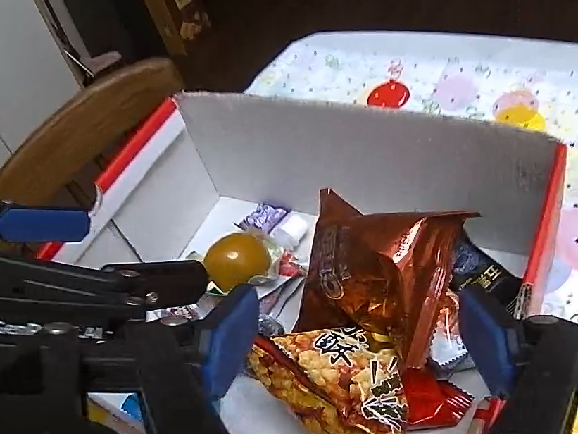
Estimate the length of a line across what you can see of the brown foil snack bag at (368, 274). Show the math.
True span ≈ 7.0 cm
Opposite edges: (309, 263), (444, 290)
Span in the image = √((444 − 309)² + (290 − 263)²) = 138 px
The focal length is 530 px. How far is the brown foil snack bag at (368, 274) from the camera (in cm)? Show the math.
Depth = focal length × true span ÷ span in the image = 530 × 7.0 ÷ 138 = 26.9 cm
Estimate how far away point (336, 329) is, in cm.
26.2
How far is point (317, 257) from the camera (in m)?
0.269
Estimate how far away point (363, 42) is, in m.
0.584
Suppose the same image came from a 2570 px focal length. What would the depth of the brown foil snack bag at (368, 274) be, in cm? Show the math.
Depth = focal length × true span ÷ span in the image = 2570 × 7.0 ÷ 138 = 130.4 cm
